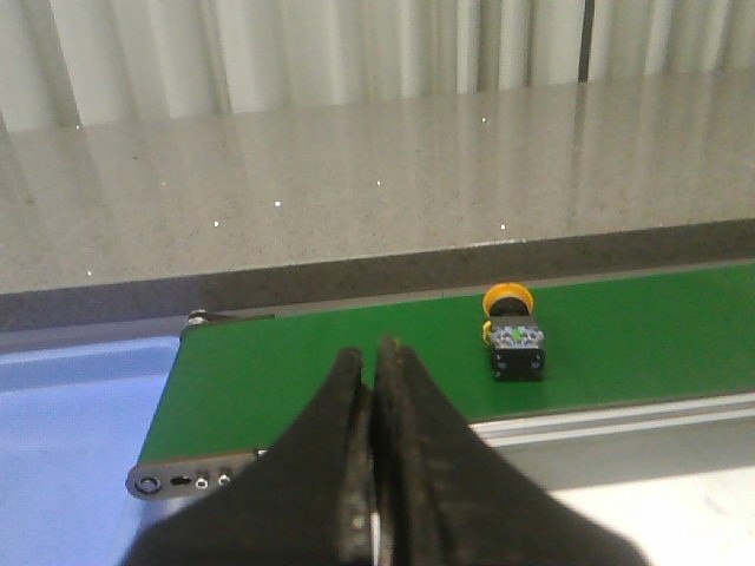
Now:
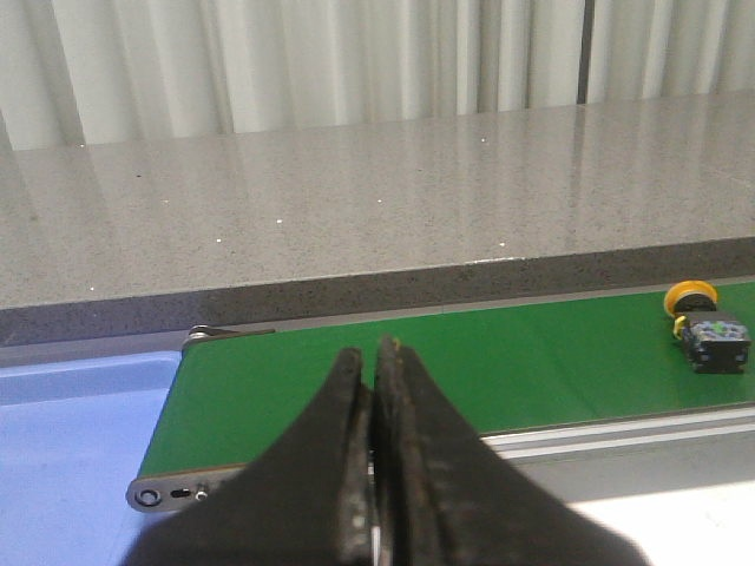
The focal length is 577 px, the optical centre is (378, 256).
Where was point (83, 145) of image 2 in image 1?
[79, 126]
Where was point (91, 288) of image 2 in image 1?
[88, 272]
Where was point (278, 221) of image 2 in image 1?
[277, 203]
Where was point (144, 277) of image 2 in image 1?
[141, 262]
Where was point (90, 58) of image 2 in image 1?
[83, 37]
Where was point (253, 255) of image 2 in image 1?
[251, 239]
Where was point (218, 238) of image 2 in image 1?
[216, 221]
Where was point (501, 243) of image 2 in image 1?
[502, 225]
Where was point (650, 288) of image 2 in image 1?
[649, 271]
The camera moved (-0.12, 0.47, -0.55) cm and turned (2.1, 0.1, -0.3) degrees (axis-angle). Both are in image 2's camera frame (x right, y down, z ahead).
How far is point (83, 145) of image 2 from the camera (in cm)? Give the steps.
In image 1: (79, 126)
Lens distortion: small
Corrected for the turn = (79, 126) rotated by (-2.1, -0.1, 0.3) degrees = (81, 146)
Shift in x = 81 - 83 = -2 px, too small to triangulate
Estimated depth ≈ 112.4 cm
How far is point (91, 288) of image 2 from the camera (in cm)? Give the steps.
In image 1: (88, 272)
Lens distortion: small
Corrected for the turn = (88, 272) rotated by (-2.1, -0.1, 0.3) degrees = (86, 292)
Shift in x = 86 - 91 = -5 px, too small to triangulate
Estimated depth ≈ 55.0 cm
